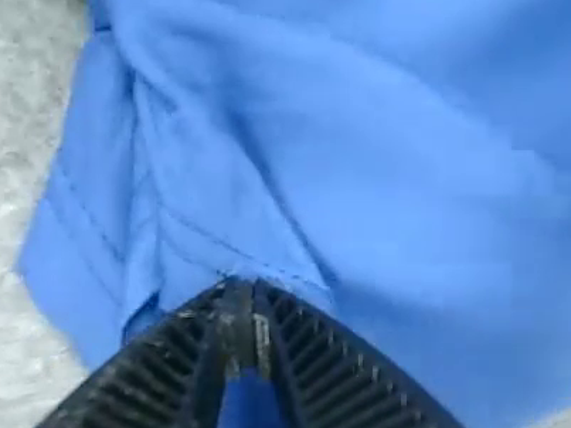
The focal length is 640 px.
In the actual world, the surface at (x=333, y=36) is how far from the surface at (x=221, y=118)? Reply in plain English. About 2.6cm apart.
In the actual world, the surface at (x=186, y=84) is how far from the surface at (x=281, y=329)? Reply in plain English. About 4.8cm apart.
In the actual world, the surface at (x=299, y=384) is how far from the surface at (x=20, y=177)? Reply in plain English. About 6.9cm apart.
Need depth of the surface at (x=186, y=84) from the camera. Reply in plain English. Depth: 11.8cm.
Is the camera more than 6cm away from the surface at (x=333, y=36)? Answer yes or no. yes
Quick one: depth of the surface at (x=550, y=424)? Reply in plain English. The depth is 16.1cm.
